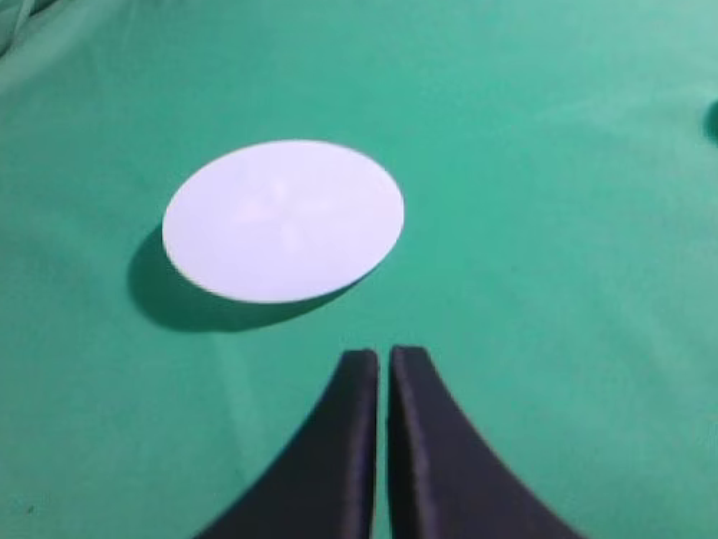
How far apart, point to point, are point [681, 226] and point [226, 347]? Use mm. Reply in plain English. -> They're about 202 mm apart.
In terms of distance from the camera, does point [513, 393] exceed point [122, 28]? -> Nope
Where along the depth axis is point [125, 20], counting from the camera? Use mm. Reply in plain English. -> Roughly 594 mm from the viewpoint.
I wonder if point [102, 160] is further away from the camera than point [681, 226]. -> Yep
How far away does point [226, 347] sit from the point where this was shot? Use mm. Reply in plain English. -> Somewhere near 303 mm.
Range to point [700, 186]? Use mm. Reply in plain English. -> It's 319 mm away.
